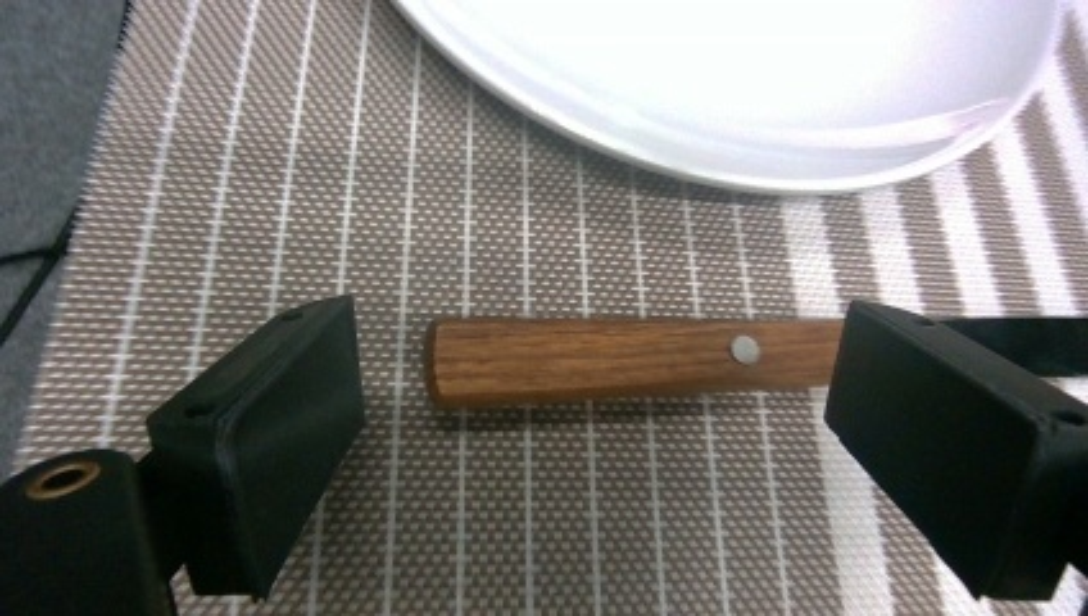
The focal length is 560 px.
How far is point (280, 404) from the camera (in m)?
0.068
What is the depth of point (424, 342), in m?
0.113
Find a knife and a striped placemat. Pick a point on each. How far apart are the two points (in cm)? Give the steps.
Knife: pixel (629, 358), depth ≈ 10.5 cm
Striped placemat: pixel (514, 193), depth ≈ 12.6 cm
Offset across the image ≈ 4.2 cm
Depth offset = 12.6 − 10.5 = 2.1 cm
Total distance = √(offset across the image² + depth offset²) = √(4.2² + 2.1²) = 4.7 cm
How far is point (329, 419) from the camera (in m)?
0.081
